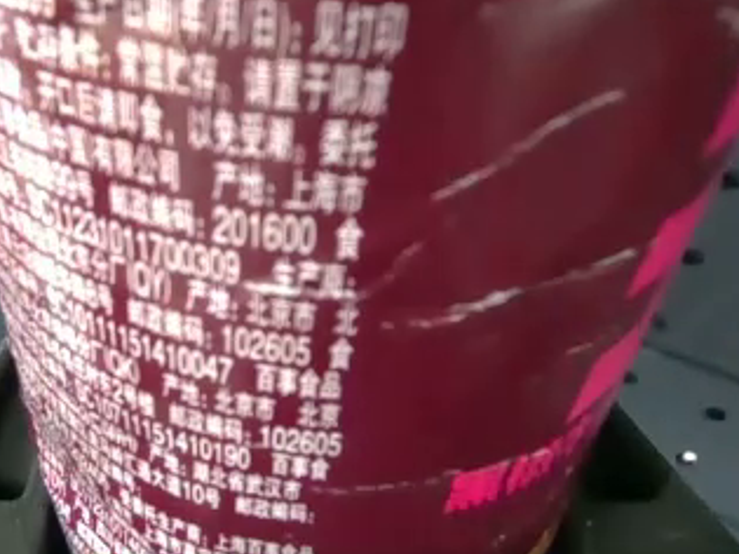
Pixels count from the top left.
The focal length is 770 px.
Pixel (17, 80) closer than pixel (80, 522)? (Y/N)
Y
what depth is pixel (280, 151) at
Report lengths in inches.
approx. 1.8 inches
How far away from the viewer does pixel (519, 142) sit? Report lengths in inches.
approx. 1.9 inches
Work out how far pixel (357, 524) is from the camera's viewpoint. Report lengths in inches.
approx. 2.5 inches
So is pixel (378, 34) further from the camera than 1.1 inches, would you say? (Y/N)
Y
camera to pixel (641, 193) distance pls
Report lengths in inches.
approx. 2.1 inches
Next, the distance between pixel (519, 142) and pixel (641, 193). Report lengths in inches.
approx. 0.4 inches
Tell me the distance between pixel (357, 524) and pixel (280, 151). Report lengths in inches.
approx. 1.3 inches
